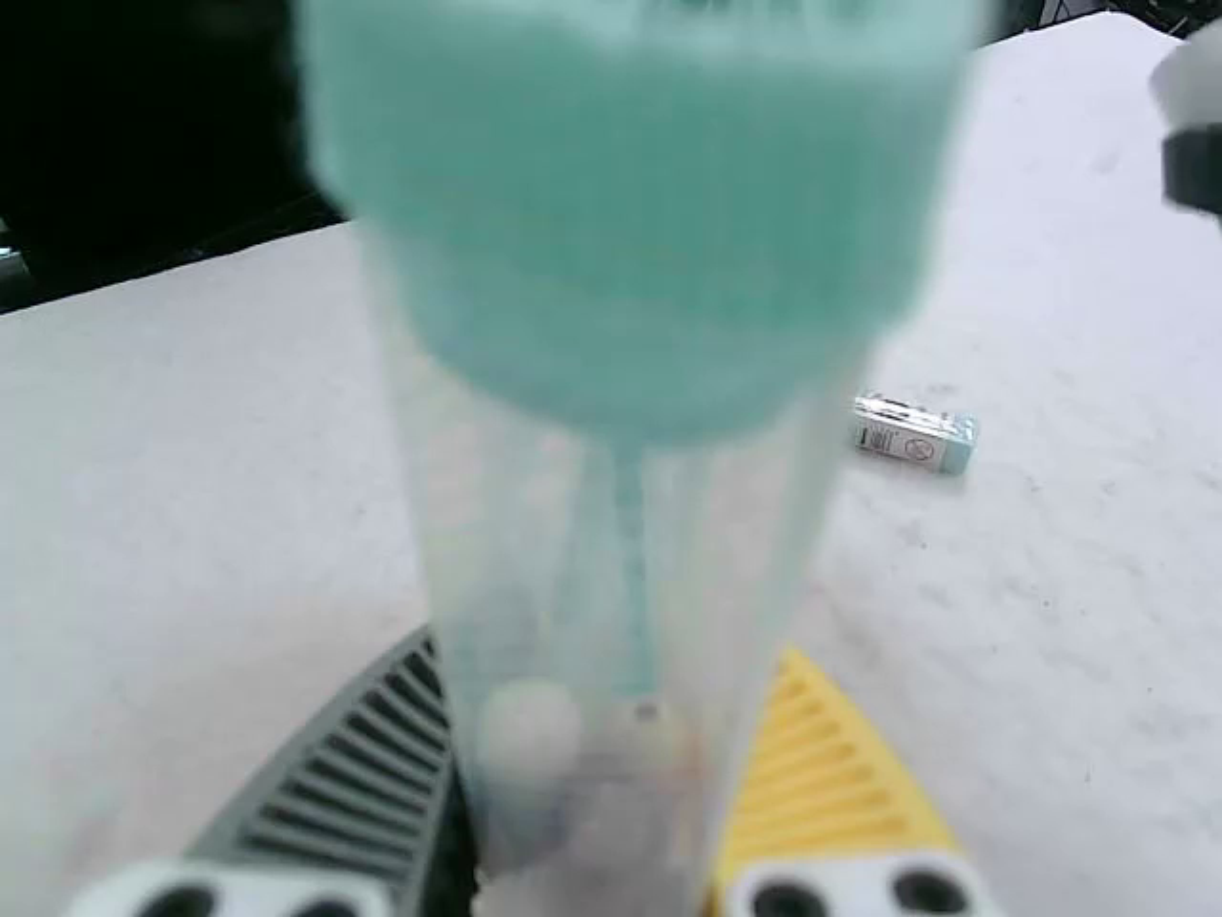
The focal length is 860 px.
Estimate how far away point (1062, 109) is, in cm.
51.7
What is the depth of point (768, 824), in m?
0.104
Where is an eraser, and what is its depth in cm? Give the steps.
Pixel: (913, 438)
Edges: (852, 422), (973, 450)
Span in pixels = sqrt((973 - 852)^2 + (450 - 422)^2) = 124 px
True span: about 4.2 cm
Depth = focal length * true span / span in pixels = 860 * 4.2 / 124 = 29.1 cm
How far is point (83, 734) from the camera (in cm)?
26.0
